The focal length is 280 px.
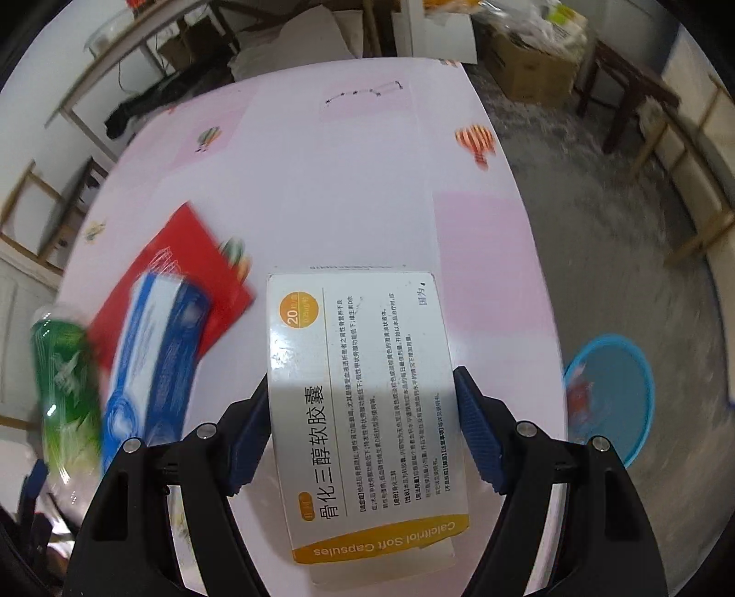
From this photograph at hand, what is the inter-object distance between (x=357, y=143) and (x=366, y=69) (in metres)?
0.166

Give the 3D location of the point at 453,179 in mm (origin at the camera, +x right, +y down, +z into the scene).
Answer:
(62, -86, 176)

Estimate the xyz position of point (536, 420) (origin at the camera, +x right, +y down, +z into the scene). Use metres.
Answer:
(0.091, 0.062, 0.120)

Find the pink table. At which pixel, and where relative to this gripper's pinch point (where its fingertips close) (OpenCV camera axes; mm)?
[322,184], offset (-31, -123, 63)

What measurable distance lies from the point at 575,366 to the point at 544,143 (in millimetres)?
861

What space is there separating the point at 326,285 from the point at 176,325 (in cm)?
9.8

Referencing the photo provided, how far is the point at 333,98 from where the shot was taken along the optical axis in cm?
23.7

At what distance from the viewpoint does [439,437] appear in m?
0.094

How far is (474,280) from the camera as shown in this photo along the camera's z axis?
15.0 centimetres

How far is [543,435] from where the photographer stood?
0.067m

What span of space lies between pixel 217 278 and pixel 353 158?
0.436ft

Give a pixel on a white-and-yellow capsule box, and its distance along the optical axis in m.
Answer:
(363, 404), 0.096 m

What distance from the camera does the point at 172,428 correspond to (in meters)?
0.134

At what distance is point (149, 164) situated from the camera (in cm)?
28.1

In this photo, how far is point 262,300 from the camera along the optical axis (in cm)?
16.7

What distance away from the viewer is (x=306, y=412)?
0.093 metres

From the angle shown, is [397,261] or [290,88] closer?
[397,261]

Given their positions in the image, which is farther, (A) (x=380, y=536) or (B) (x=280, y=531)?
(B) (x=280, y=531)

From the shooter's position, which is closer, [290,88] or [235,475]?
[235,475]

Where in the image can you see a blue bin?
[611,395]
